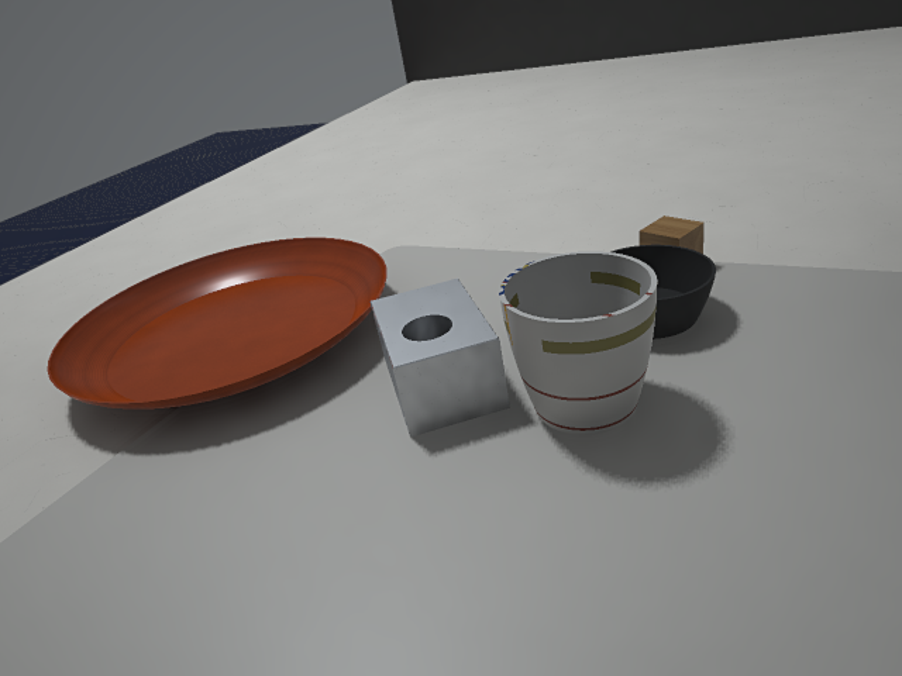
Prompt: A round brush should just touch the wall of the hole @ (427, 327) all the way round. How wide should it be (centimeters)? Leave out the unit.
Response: 2

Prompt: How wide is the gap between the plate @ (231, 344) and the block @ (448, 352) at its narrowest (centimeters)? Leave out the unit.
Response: 1

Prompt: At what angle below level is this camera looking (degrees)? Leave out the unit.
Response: 30

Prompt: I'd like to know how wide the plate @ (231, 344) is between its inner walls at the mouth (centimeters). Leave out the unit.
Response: 17

